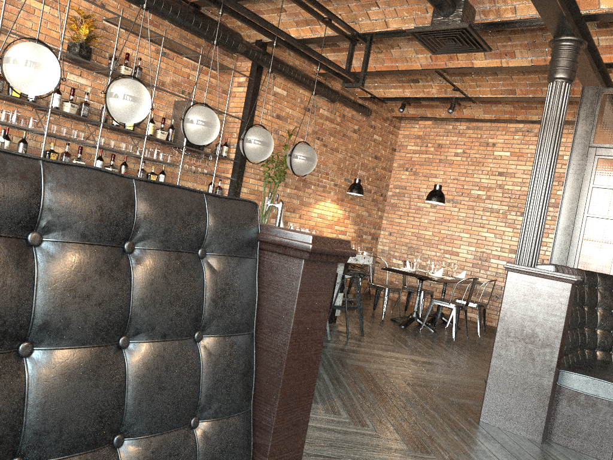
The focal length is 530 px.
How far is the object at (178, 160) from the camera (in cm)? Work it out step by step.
Edge pixels: (184, 153), (178, 172)
True size: about 25.3 cm
Size in pixels = sqrt((184 - 178)^2 + (172 - 153)^2) = 20 px
Distance = focal length * true size / size in pixels = 530 * 25.3 / 20 = 670.5 cm
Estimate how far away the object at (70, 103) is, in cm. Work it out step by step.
Edge pixels: (73, 87), (67, 112)
True size: about 27.4 cm
Size in pixels = sqrt((73 - 67)^2 + (112 - 87)^2) = 26 px
Distance = focal length * true size / size in pixels = 530 * 27.4 / 26 = 558.5 cm
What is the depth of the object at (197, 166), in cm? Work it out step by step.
Edge pixels: (196, 158), (196, 173)
True size: about 19.8 cm
Size in pixels = 173 - 158 = 15 px
Distance = focal length * true size / size in pixels = 530 * 19.8 / 15 = 699.6 cm
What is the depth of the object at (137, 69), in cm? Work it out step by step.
Edge pixels: (141, 58), (135, 77)
True size: about 23.5 cm
Size in pixels = sqrt((141 - 135)^2 + (77 - 58)^2) = 20 px
Distance = focal length * true size / size in pixels = 530 * 23.5 / 20 = 622.8 cm
